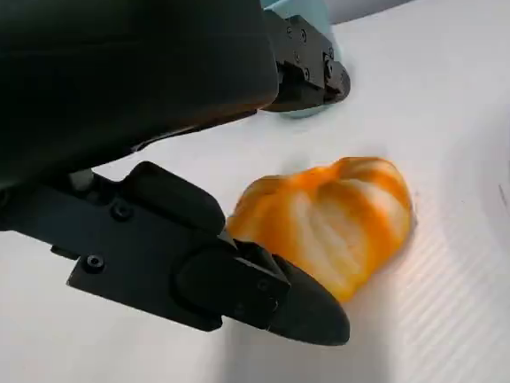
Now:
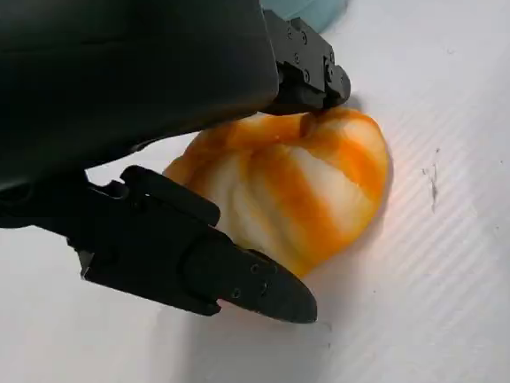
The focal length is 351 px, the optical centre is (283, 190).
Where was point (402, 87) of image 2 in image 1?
[382, 149]
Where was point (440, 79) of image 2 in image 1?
[409, 144]
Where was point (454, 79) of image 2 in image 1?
[419, 144]
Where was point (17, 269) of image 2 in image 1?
[44, 295]
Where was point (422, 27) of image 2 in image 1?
[396, 108]
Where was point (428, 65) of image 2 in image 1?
[401, 134]
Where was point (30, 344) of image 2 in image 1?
[62, 356]
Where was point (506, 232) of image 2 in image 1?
[456, 246]
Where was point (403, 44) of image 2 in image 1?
[382, 119]
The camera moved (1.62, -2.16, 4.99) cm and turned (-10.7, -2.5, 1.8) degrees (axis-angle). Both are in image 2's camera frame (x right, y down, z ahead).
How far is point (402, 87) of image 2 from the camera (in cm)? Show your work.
Match in image 1: (382, 149)
Lens distortion: small
With the camera's turn undone = (382, 149) rotated by (10.7, 2.5, -1.8) degrees = (401, 76)
Disparity in y = 76 - 87 = -11 px
Pixels from centre = 76 - 190 = -114 px
Depth = (focal length · move down - pixels from centre · move ahead) / disparity = (351 · (-2.16) - (-114) · 4.99) / (-11) = (-758.16 - (-568.86)) / (-11) = -189.3 / (-11) = 17.2 cm
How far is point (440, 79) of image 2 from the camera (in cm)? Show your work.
Match in image 1: (409, 144)
Lens distortion: small
With the camera's turn undone = (409, 144) rotated by (10.7, 2.5, -1.8) degrees = (430, 69)
Disparity in x = 430 - 440 = -10 px
Pixels from centre = 430 - 283 = 147 px
Depth = (focal length · move right - pixels from centre · move ahead) / disparity = (351 · 1.62 - 147 · 4.99) / (-10) = (568.62 - 733.53) / (-10) = -164.91 / (-10) = 16.5 cm
